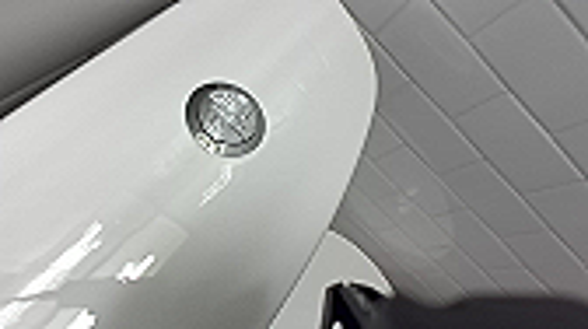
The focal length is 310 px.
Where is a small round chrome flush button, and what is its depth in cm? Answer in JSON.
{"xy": [225, 117], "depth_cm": 21.9}
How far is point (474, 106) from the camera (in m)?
0.393
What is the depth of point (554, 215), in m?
0.433
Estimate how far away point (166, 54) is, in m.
0.218
